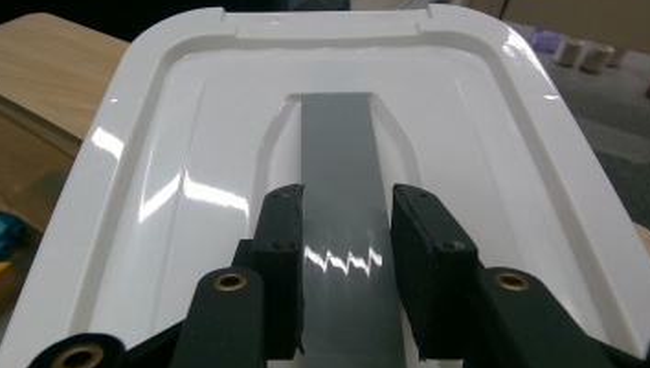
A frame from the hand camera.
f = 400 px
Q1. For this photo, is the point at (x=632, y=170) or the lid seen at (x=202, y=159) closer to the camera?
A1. lid seen at (x=202, y=159)

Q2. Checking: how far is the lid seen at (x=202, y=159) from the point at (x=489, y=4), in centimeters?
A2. 137.1

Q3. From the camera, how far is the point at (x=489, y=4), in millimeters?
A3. 1280

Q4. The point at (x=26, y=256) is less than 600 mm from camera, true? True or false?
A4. true

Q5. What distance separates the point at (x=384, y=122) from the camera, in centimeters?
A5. 17.6

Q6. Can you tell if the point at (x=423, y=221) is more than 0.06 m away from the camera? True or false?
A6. true

